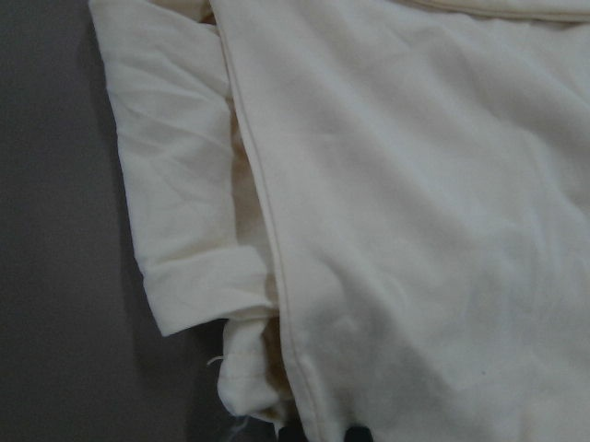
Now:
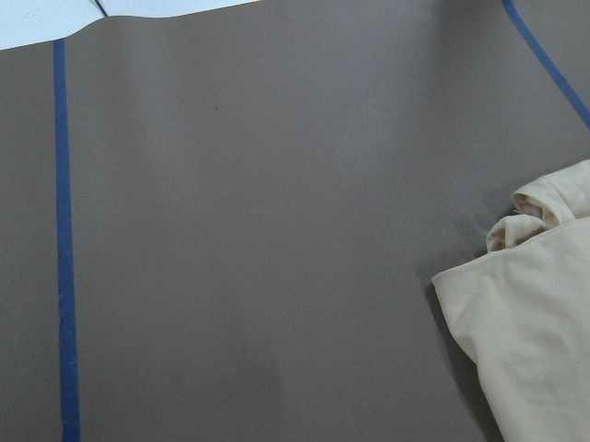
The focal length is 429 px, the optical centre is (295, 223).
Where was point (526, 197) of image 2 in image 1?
out of view
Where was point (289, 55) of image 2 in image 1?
out of view
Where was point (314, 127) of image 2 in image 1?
out of view
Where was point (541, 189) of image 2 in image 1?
out of view
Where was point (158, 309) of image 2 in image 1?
out of view
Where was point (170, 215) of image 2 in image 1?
out of view
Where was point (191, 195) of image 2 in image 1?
out of view
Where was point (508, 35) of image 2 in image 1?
out of view
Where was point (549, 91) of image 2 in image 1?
out of view
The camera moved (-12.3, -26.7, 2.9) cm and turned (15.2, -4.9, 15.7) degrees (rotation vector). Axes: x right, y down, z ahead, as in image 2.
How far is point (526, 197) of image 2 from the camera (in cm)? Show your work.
In image 1: out of view, so can't triangulate
Estimated depth ~ 29.4 cm
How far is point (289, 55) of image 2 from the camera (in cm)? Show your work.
In image 1: out of view, so can't triangulate
Estimated depth ~ 36.6 cm
